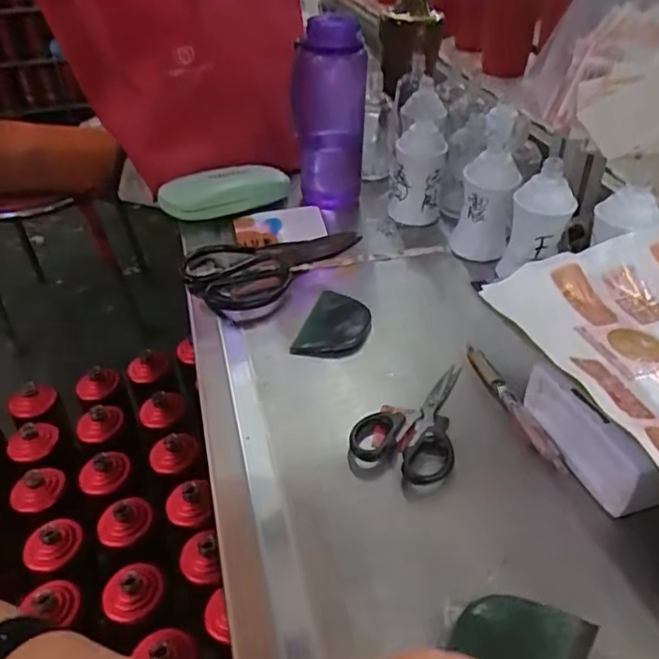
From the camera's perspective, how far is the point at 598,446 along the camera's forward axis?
1.274ft

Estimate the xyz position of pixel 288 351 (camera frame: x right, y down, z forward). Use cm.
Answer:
(-3.4, 1.8, 50.9)

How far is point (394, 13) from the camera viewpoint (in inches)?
34.02

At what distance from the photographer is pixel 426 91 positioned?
2.424 ft

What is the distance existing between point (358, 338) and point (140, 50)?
0.34 meters

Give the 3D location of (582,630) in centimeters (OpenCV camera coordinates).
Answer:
(13.5, 16.1, 32.5)

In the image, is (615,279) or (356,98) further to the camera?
(356,98)

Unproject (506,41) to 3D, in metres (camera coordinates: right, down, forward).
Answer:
(0.319, -0.518, 1.093)

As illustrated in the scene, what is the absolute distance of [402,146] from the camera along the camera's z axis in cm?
64.7

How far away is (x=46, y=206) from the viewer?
1252 millimetres

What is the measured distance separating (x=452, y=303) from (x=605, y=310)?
0.14 meters

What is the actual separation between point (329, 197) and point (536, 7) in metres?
0.59

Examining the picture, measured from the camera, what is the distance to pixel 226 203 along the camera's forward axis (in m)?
0.66

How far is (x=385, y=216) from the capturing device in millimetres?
708

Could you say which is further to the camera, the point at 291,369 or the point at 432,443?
the point at 291,369

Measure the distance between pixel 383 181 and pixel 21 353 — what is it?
1160 mm

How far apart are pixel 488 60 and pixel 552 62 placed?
743 millimetres

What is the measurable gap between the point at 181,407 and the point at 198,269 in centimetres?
46.9

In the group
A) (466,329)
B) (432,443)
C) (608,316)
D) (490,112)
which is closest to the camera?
(432,443)

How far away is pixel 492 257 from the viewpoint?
24.58 inches

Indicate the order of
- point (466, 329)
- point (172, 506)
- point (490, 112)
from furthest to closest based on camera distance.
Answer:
1. point (172, 506)
2. point (490, 112)
3. point (466, 329)

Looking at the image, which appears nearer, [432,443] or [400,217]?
[432,443]

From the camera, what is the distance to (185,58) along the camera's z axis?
64.9 cm
